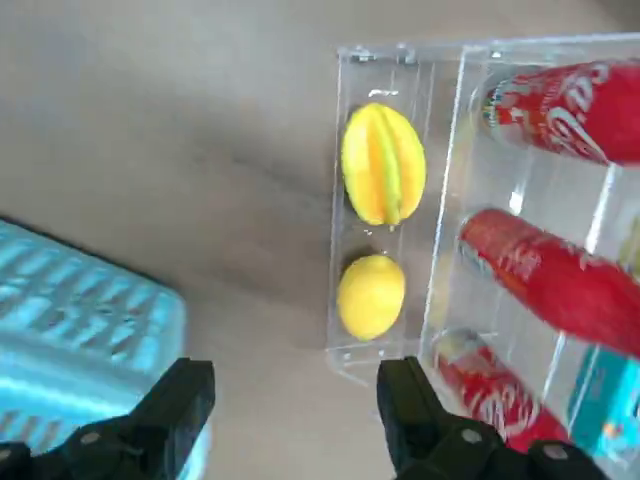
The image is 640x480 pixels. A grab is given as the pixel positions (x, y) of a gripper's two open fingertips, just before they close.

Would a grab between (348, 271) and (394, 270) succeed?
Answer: No

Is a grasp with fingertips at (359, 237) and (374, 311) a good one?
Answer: No

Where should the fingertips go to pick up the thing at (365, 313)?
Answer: [[322, 291], [404, 301]]

